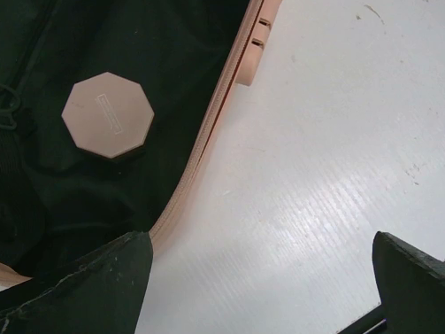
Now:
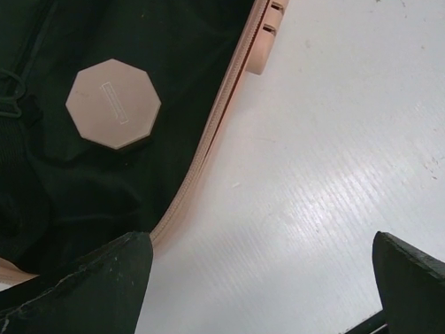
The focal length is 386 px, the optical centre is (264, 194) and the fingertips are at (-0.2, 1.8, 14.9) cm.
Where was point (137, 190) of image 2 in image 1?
[131, 199]
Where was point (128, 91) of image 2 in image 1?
[122, 103]
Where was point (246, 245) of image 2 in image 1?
[237, 251]
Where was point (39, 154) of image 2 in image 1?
[34, 164]
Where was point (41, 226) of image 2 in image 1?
[36, 234]
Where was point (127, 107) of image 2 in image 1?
[122, 118]
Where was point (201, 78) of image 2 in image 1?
[192, 90]
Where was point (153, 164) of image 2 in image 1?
[146, 173]
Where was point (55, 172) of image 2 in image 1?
[50, 181]
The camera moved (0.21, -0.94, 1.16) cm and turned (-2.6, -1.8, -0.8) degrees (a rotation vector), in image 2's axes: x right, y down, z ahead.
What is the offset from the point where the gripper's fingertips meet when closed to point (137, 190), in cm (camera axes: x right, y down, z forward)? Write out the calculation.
Same point in image 1: (131, 199)
Lens distortion: small, but the shift is too small to rely on once the turn is undone
Estimated depth ≈ 31.1 cm
Right of the camera = (x − centre x) × depth / focal length = (137 − 264) × 31.1 / 386 = -10.2 cm
Down from the camera = (y − centre y) × depth / focal length = (190 − 194) × 31.1 / 386 = -0.3 cm
From the fingertips = (right, down, depth) − fingertips = (-10.2, -0.3, 31.1) − (-0.2, 1.8, 14.9) = (-10.0, -2.1, 16.2) cm
Would closing now pinch that exact spot? no
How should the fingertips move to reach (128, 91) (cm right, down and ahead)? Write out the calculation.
Same point in image 1: (122, 103)
Lens distortion: small
Without the rotation = (122, 103) rotated by (2.6, 1.8, 0.8) degrees = (135, 84)
Shift in x = 135 − 128 = 7 px, too small to triangulate
Estimated depth ≈ 28.9 cm
Right of the camera = (x − centre x) × depth / focal length = (128 − 264) × 28.9 / 386 = -10.2 cm
Down from the camera = (y − centre y) × depth / focal length = (91 − 194) × 28.9 / 386 = -7.7 cm
From the fingertips = (right, down, depth) − fingertips = (-10.2, -7.7, 28.9) − (-0.2, 1.8, 14.9) = (-10.0, -9.5, 14.0) cm
Would closing now pinch that exact spot? no
